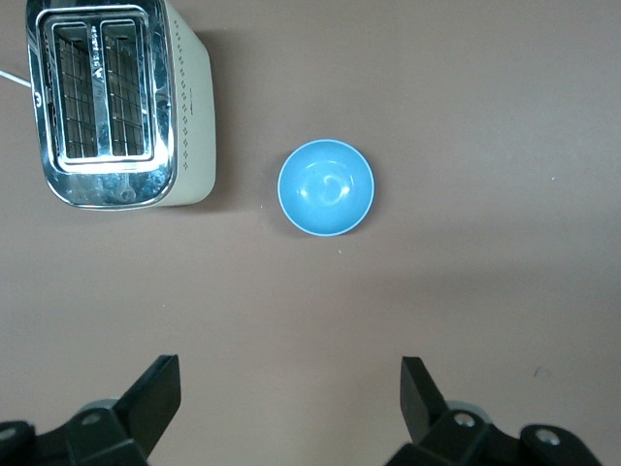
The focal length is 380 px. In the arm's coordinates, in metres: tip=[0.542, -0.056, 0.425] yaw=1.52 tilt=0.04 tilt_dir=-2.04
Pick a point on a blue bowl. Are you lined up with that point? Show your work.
Blue bowl: pixel (326, 184)
Going straight down, the gripper lands at: (317, 257)
Offset right in the image ~ 0.016 m
Offset up in the image ~ 0.110 m
Image right, in the arm's axes = (cos(yaw), sin(yaw)) = (cos(1.52), sin(1.52)) = (0.051, 0.999)
Image up, in the arm's axes = (-sin(yaw), cos(yaw)) = (-0.999, 0.051)
Move = offset right * image right + offset up * image up = 0.016 * (0.051, 0.999) + 0.110 * (-0.999, 0.051) = (-0.109, 0.022) m
Target = tip + move = (0.542, -0.056) + (-0.109, 0.022) = (0.433, -0.034) m
Distance to move = sqrt((-0.109)**2 + 0.022**2) = 0.111 m
Lined up (within 0.02 m)? 0.111 >= 0.02, so no
